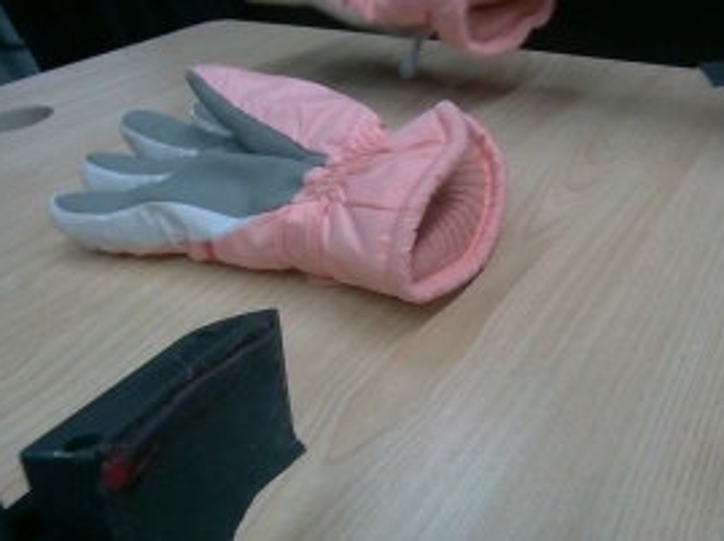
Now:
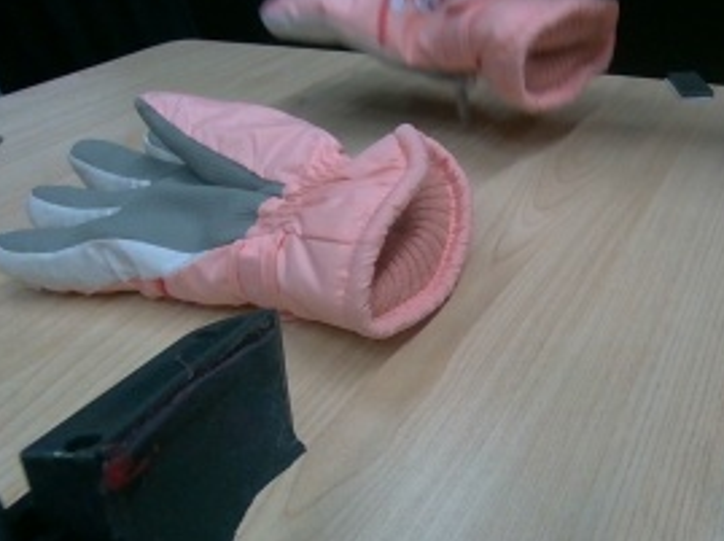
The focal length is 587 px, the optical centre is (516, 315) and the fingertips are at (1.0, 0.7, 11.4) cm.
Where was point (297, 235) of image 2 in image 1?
[341, 202]
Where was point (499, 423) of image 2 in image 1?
[530, 386]
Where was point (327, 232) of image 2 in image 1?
[370, 200]
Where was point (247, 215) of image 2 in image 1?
[293, 183]
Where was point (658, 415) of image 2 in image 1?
[683, 385]
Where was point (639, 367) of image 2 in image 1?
[665, 340]
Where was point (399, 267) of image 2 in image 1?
[437, 237]
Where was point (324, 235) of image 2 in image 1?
[367, 202]
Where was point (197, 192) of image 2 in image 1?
[244, 160]
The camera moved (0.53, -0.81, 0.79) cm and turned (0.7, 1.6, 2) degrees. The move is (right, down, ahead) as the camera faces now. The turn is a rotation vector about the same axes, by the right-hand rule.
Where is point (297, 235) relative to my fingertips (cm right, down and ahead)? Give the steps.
In image 1: (341, 202)
Lens distortion: small
Without the rotation = (341, 202) rotated by (-0.7, -1.6, -2) degrees = (320, 215)
Parallax in x = 320 − 297 = 23 px
Pixels from centre = 320 − 516 = -196 px
Depth = (focal length × move right − pixels from centre × move ahead) ÷ parallax = (587 × 0.53 − (-196) × 0.79) ÷ 23 = (311.11 − (-154.84)) ÷ 23 = 465.95 ÷ 23 = 20.3 cm
Right of the camera = (x − centre x) × depth ÷ focal length = (297 − 516) × 20.3 ÷ 587 = -7.6 cm
Down from the camera = (y − centre y) × depth ÷ focal length = (235 − 315) × 20.3 ÷ 587 = -2.8 cm
Offset = (right, down, depth) − fingertips = (-7.6, -2.8, 20.3) − (1.0, 0.7, 11.4) = (-8.6, -3.5, 8.9) cm
If I closed now, would that point be between the fingertips? no
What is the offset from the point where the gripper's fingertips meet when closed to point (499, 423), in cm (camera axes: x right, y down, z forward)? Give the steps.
In image 1: (530, 386)
Lens distortion: small
Without the rotation = (530, 386) rotated by (-0.7, -1.6, -2) degrees = (516, 393)
Parallax in y = 393 − 423 = -30 px
Pixels from centre = 393 − 315 = 78 px
Depth = (focal length × move down − pixels from centre × move ahead) ÷ parallax = (587 × (-0.81) − 78 × 0.79) ÷ (-30) = (-475.47 − 61.62) ÷ (-30) = -537.09 ÷ (-30) = 17.9 cm
Right of the camera = (x − centre x) × depth ÷ focal length = (499 − 516) × 17.9 ÷ 587 = -0.5 cm
Down from the camera = (y − centre y) × depth ÷ focal length = (423 − 315) × 17.9 ÷ 587 = 3.3 cm
Offset = (right, down, depth) − fingertips = (-0.5, 3.3, 17.9) − (1.0, 0.7, 11.4) = (-1.5, 2.6, 6.5) cm
If I closed now, would that point be between the fingertips? no
